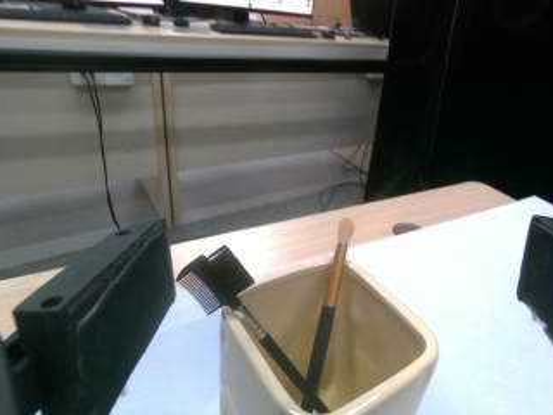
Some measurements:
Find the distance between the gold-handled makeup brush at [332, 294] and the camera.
Looks like 202 mm.
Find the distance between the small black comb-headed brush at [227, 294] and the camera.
Looks like 165 mm.
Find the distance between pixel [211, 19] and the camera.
Looks like 1612 mm.
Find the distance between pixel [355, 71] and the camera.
Looks like 1158 mm.
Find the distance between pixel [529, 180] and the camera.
Looks like 1166 mm.
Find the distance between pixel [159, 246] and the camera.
Looks like 88 mm.
